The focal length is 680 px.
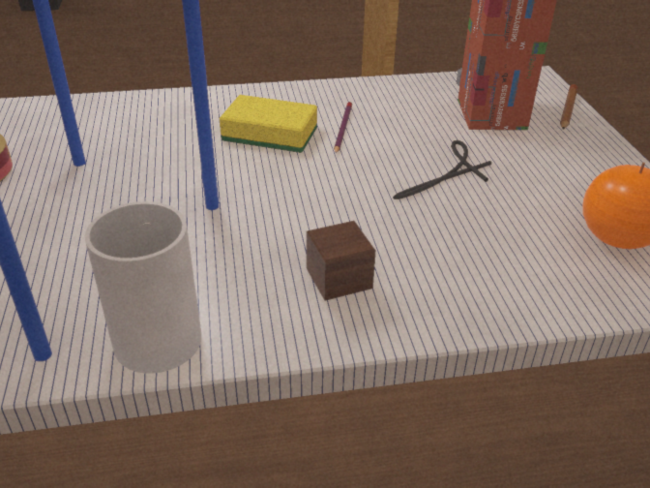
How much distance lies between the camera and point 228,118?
0.757m

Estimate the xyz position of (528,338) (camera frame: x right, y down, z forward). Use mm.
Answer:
(160, 74, 537)

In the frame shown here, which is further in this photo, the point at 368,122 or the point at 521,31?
the point at 368,122

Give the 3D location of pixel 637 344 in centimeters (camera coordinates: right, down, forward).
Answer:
(25.5, 8.2, 55.5)

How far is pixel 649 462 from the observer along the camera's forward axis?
131.8 centimetres

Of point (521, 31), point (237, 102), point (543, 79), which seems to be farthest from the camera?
point (543, 79)

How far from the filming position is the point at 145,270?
17.51 inches

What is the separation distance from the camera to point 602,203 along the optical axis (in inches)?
23.55

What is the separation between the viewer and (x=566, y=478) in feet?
4.221

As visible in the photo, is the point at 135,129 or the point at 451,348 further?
the point at 135,129

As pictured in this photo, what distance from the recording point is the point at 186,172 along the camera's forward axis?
722mm

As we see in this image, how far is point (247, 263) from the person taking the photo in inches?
23.80

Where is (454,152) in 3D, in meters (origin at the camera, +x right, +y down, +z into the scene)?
(0.144, -0.102, 0.757)

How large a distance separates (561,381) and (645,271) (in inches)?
37.02

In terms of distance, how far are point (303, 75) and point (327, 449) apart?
1745mm

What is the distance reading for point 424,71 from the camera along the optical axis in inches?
108.28

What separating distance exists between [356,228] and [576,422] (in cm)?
102.2

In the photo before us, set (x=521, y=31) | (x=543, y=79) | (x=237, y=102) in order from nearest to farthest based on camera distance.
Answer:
(x=521, y=31) → (x=237, y=102) → (x=543, y=79)

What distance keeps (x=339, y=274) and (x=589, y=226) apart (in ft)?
0.798

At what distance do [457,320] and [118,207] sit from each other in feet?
0.910

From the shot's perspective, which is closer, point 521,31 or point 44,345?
point 44,345

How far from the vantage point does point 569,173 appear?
731mm

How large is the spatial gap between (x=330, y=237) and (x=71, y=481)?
0.961 m
